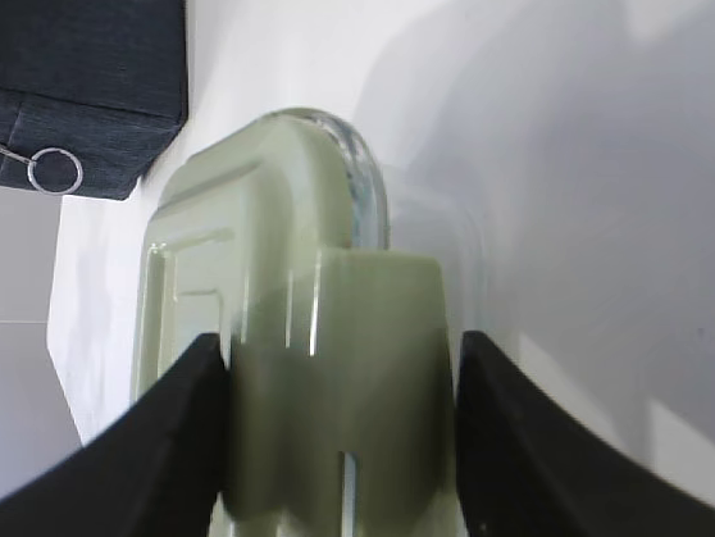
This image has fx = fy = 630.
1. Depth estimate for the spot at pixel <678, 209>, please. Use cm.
I'd estimate 12.1 cm.
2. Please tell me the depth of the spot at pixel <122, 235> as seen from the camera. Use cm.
I'd say 51.3 cm.
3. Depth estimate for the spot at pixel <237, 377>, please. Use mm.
Roughly 112 mm.
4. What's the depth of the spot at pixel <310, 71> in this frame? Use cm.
25.3 cm.
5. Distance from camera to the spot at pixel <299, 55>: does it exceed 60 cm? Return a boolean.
false
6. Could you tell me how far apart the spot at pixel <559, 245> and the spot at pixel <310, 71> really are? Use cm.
~14.7 cm
